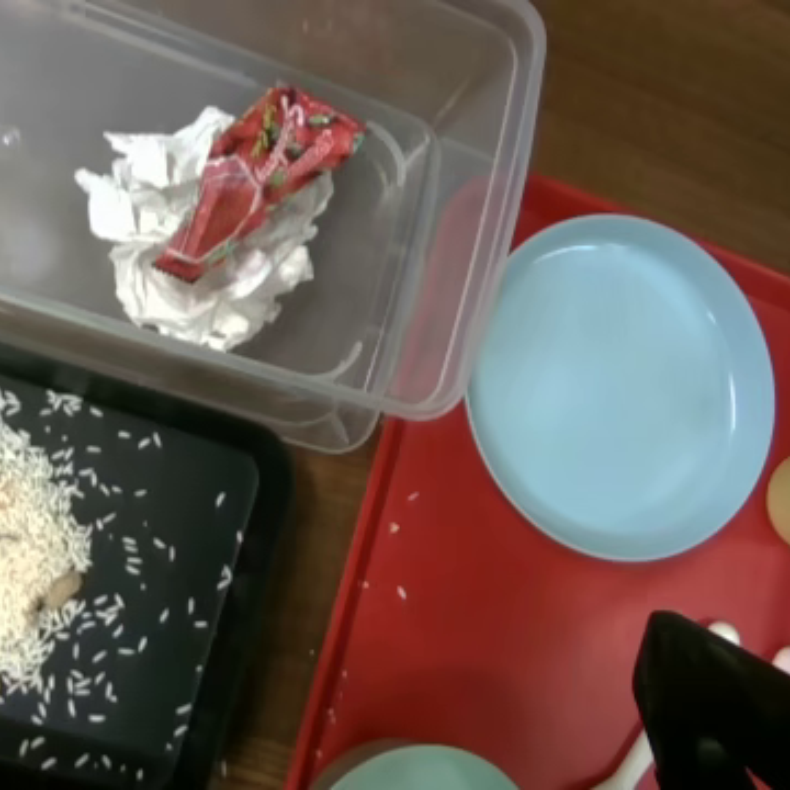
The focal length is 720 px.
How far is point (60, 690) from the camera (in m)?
0.319
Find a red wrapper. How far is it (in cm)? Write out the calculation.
Pixel: (292, 139)
Edge pixels: (213, 146), (271, 208)
Size in the image = √((271 - 213)² + (208 - 146)²) = 85 px
Physical size ≈ 4.0 cm
Depth = focal length × physical size / size in the image = 720 × 4.0 / 85 = 33.9 cm
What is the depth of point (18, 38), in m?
0.353
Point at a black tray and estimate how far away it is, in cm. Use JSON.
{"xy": [187, 453], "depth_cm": 34.4}
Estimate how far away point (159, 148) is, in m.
0.329
